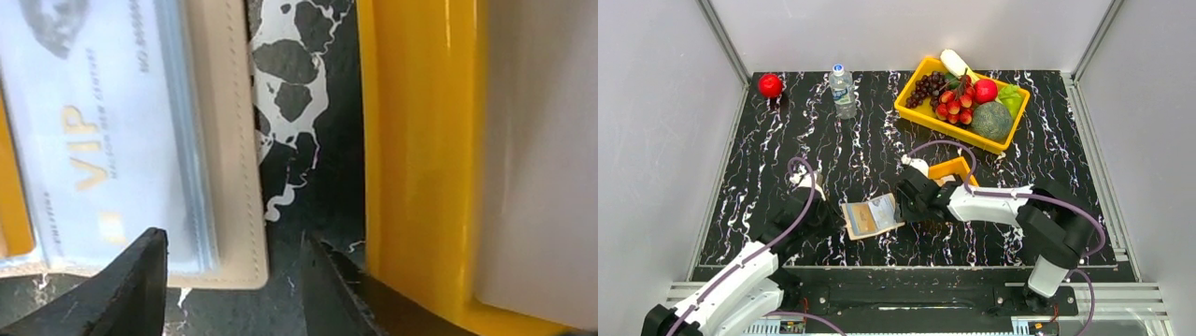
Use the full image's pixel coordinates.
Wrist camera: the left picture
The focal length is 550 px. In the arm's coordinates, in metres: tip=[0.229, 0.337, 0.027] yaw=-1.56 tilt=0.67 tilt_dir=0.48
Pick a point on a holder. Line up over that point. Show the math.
Holder: at (237, 115)
Spot straight below the gripper: (254, 227)
Offset right in the image ≈ -0.004 m
Offset up in the image ≈ 0.034 m
Image right, in the arm's axes = (cos(yaw), sin(yaw)) = (cos(-1.56), sin(-1.56)) = (0.011, -1.000)
Image up, in the arm's axes = (-sin(yaw), cos(yaw)) = (1.000, 0.011)
Move = offset right × image right + offset up × image up = -0.004 × (0.011, -1.000) + 0.034 × (1.000, 0.011) = (0.034, 0.004) m
New position = tip + move = (0.229, 0.337) + (0.034, 0.004) = (0.263, 0.341) m
Distance to move = √(0.034² + 0.004²) = 0.034 m
Already lined up (within 0.02 m)? 0.034 ≥ 0.02, so no
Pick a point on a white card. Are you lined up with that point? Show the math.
White card: at (578, 115)
Spot straight below the gripper: (254, 227)
Offset right in the image ≈ 0.080 m
Offset up in the image ≈ 0.038 m
Image right, in the arm's axes = (cos(yaw), sin(yaw)) = (cos(-1.56), sin(-1.56)) = (0.011, -1.000)
Image up, in the arm's axes = (-sin(yaw), cos(yaw)) = (1.000, 0.011)
Move = offset right × image right + offset up × image up = 0.080 × (0.011, -1.000) + 0.038 × (1.000, 0.011) = (0.039, -0.080) m
New position = tip + move = (0.229, 0.337) + (0.039, -0.080) = (0.268, 0.257) m
Distance to move = √(0.039² + (-0.080)²) = 0.089 m
Lined up (within 0.02 m)? 0.089 ≥ 0.02, so no
